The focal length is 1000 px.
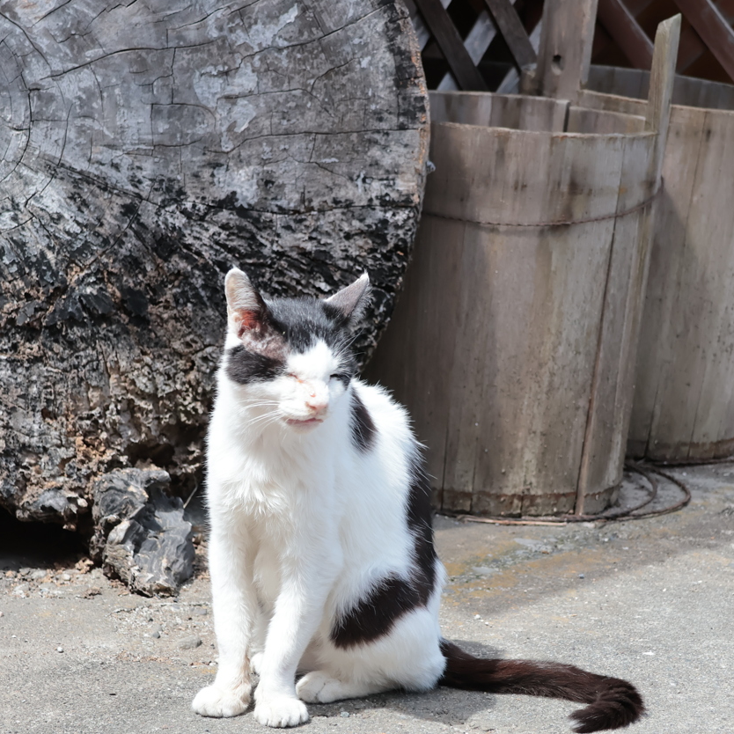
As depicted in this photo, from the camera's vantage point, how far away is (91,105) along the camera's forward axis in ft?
9.32

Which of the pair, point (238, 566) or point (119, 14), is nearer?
point (238, 566)

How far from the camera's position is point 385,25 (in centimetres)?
289

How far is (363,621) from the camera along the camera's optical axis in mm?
2392

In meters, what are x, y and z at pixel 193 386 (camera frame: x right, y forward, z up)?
(-0.54, 3.11, -0.06)

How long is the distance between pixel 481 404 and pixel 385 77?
4.12ft

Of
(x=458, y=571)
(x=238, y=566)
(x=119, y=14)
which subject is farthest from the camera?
(x=458, y=571)

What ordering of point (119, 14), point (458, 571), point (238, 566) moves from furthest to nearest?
point (458, 571) > point (119, 14) > point (238, 566)

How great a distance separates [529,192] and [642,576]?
135 centimetres

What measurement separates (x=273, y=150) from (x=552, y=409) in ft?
4.63

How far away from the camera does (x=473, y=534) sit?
11.9 feet

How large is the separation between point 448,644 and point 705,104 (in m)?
3.19

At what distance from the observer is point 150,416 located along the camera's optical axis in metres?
3.12

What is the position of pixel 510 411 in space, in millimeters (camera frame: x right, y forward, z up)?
(518, 3615, -161)

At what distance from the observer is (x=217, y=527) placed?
235 centimetres

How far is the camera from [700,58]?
5475mm

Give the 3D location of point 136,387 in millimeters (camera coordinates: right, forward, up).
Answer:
(-704, 3056, -64)

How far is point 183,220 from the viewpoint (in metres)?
2.93

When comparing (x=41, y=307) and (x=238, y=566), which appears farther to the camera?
(x=41, y=307)

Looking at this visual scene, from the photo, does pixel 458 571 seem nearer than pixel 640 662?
No

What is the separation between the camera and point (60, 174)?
2857mm

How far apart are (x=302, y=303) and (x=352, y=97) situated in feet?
2.93

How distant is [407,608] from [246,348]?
75 centimetres
